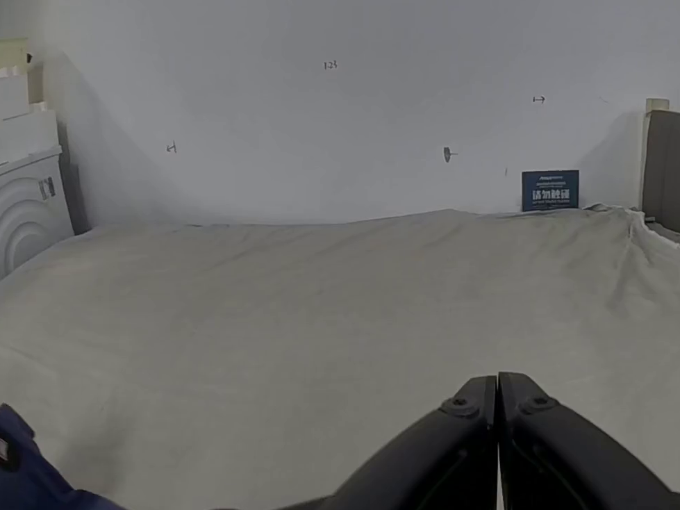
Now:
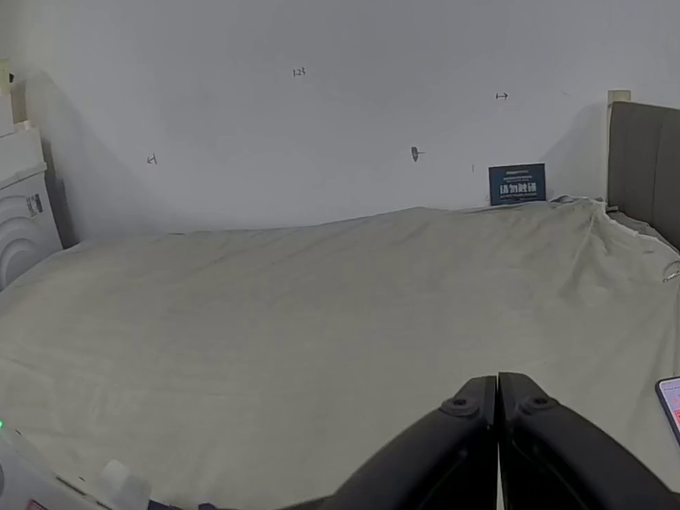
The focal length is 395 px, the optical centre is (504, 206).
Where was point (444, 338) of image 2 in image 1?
[487, 348]
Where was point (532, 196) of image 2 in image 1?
[564, 203]
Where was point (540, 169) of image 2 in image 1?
[574, 175]
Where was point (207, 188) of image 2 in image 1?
[228, 180]
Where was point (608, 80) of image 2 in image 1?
[646, 89]
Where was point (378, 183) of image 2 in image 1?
[408, 183]
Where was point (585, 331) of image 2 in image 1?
[635, 345]
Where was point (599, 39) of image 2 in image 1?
[638, 46]
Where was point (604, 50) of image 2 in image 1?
[643, 57]
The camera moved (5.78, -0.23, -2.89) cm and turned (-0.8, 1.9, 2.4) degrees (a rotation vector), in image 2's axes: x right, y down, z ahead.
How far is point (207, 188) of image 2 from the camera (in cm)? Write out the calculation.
Same point in image 1: (228, 180)
Lens distortion: too large to triangulate
Depth ~ 109.1 cm
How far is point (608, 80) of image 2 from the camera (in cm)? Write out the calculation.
Same point in image 1: (646, 89)
Lens distortion: too large to triangulate
Depth ~ 118.0 cm
